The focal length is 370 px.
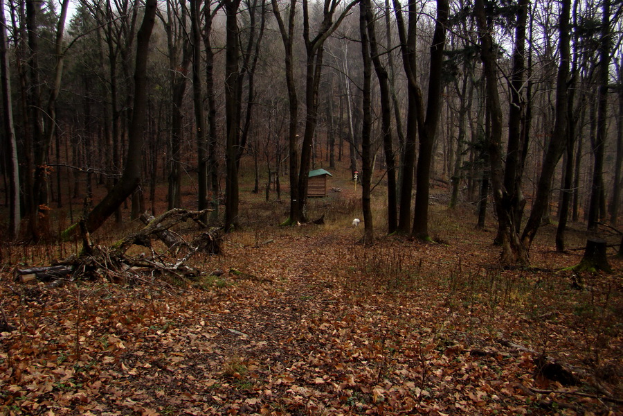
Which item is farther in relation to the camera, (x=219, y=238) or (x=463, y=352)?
(x=219, y=238)

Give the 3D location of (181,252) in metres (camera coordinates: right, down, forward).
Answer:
(-3.21, 1.08, 9.12)

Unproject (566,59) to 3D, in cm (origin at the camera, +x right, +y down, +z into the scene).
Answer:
(601, -350, 874)

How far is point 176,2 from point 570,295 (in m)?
18.9

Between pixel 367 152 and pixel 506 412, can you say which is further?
pixel 367 152

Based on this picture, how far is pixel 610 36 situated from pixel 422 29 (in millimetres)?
4874

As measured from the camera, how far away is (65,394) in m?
3.13

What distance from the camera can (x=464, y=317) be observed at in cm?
558

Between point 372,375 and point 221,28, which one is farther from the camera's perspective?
point 221,28

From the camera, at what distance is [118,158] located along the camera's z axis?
18078 mm

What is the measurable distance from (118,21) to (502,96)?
1093 inches

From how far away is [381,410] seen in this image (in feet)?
11.1

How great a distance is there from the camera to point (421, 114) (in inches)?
452

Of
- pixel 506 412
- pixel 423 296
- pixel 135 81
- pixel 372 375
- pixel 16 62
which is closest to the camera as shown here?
pixel 506 412

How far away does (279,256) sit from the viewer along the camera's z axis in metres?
10.2

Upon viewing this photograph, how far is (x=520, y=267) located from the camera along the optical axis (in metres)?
8.12

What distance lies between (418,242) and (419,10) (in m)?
6.67

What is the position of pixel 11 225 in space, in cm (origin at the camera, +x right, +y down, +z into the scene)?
(-807, 47, 997)

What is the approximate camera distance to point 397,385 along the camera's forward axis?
3783mm

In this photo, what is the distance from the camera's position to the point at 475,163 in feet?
51.4

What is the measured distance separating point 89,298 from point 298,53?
110 ft

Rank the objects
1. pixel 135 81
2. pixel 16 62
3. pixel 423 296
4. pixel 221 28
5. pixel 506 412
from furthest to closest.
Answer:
pixel 221 28 > pixel 16 62 > pixel 135 81 > pixel 423 296 > pixel 506 412

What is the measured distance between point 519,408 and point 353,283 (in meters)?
4.33
